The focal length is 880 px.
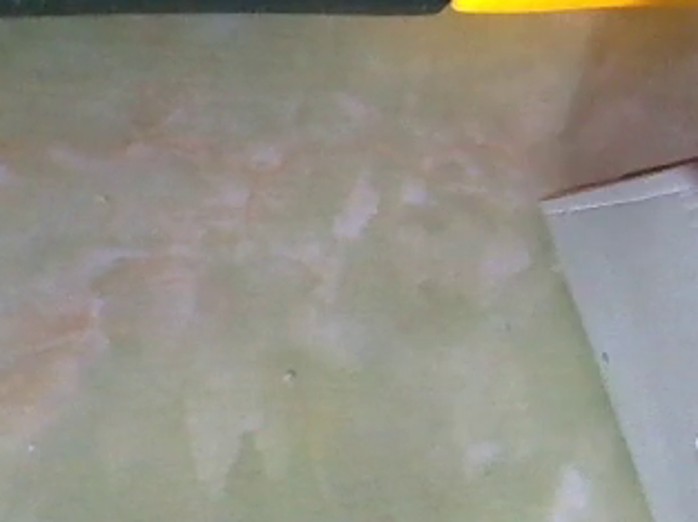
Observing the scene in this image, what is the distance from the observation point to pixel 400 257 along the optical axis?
0.663ft

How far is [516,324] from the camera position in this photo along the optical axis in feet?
0.688

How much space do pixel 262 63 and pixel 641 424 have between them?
4.63 inches

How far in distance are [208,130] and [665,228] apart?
97 millimetres

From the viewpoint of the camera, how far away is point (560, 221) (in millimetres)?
206

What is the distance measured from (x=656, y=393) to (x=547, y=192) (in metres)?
0.054

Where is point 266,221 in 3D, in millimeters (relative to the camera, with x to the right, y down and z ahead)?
(-18, -9, 193)

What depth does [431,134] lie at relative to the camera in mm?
205

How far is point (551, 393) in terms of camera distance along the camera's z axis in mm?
212

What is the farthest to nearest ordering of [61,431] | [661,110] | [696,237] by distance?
[661,110] > [61,431] > [696,237]

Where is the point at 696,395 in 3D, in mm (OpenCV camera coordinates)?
(69, 27, 176)

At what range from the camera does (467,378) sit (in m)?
0.206

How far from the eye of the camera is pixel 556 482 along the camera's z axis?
0.211 metres

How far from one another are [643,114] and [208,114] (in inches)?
4.41

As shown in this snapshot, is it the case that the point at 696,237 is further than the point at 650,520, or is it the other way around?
the point at 650,520

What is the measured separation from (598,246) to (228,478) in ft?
0.306

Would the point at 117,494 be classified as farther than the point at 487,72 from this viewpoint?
No

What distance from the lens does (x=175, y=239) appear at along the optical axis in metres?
0.188

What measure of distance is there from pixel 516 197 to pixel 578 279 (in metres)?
0.024

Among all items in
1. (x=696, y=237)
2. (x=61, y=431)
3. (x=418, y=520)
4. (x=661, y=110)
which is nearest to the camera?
(x=696, y=237)

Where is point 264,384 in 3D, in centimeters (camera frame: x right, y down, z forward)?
(-1.8, 2.6, 19.2)

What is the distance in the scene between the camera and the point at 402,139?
0.203 meters

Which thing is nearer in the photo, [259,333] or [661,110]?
[259,333]
